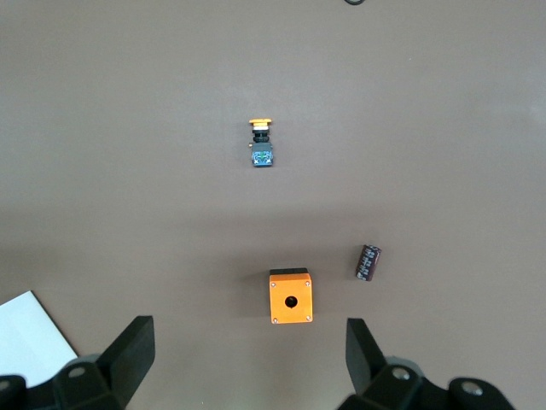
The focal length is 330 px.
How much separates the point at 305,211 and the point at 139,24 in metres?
0.432

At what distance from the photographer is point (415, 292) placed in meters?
0.638

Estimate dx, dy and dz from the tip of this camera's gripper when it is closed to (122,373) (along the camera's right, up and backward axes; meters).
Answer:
(-0.045, -0.001, 0.044)

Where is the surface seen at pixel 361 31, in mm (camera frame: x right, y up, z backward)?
(148, 301, -563)

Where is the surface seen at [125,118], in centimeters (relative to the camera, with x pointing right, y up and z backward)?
(-26.4, 15.5, -58.0)

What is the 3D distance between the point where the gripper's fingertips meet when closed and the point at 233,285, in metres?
0.481

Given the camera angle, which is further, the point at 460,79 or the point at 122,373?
the point at 460,79

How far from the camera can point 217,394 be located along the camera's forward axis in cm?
66.7

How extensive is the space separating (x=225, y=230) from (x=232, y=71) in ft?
0.925

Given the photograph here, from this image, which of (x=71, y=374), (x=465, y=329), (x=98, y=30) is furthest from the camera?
(x=465, y=329)

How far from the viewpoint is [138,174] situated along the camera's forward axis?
59.5cm

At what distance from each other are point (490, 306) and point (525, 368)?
16.0 cm

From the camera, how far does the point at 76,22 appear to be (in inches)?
21.82

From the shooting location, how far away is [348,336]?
0.142 meters

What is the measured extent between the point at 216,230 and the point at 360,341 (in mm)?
508

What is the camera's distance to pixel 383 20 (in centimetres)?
56.0

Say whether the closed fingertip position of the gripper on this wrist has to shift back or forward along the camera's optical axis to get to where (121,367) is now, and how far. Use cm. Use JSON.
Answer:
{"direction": "back", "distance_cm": 4.6}

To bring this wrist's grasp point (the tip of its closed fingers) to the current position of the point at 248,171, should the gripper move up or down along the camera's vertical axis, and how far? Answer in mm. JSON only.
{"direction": "up", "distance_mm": 123}

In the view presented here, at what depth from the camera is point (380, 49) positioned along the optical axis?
56.8 centimetres

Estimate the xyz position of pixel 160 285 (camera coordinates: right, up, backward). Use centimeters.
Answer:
(-21.8, -15.1, -62.8)

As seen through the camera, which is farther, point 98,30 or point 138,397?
point 138,397

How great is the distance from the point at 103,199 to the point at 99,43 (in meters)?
0.270

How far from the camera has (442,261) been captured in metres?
0.629

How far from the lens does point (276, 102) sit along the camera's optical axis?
0.579 meters

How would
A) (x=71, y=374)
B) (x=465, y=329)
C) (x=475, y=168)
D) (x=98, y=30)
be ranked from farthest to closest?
(x=465, y=329) > (x=475, y=168) > (x=98, y=30) > (x=71, y=374)

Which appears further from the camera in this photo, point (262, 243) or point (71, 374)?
point (262, 243)

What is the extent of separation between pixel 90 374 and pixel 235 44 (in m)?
0.565
